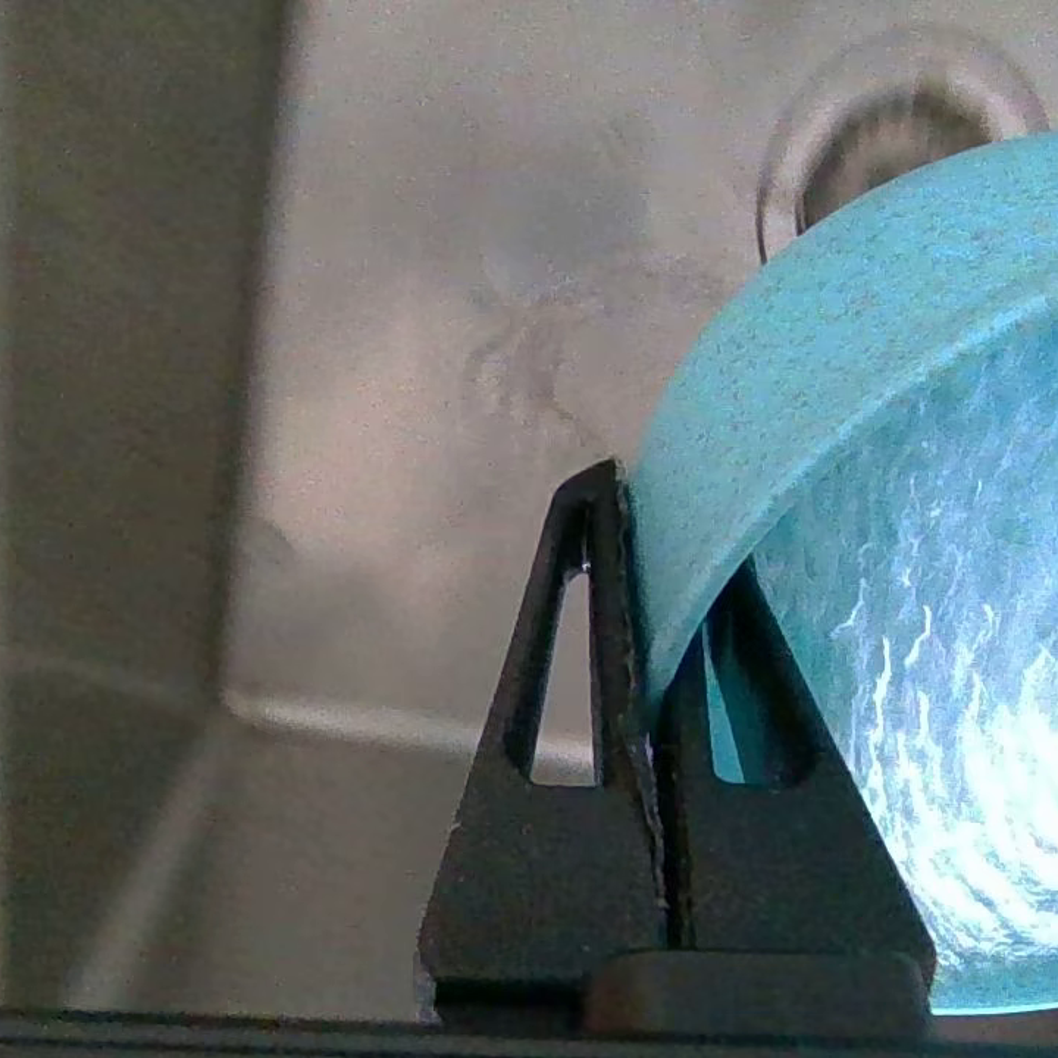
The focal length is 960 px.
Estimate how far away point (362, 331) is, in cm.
37.8
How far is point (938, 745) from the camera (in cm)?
18.2
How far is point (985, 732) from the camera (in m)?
0.183
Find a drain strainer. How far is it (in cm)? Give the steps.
Position in the image: (922, 93)
Edge pixels: (763, 175), (1007, 59)
Apparent size = √((1007 − 763)² + (175 − 59)²) = 270 px
True size ≈ 10.2 cm
Distance from the camera = focal length × true size / apparent size = 960 × 10.2 / 270 = 36.3 cm
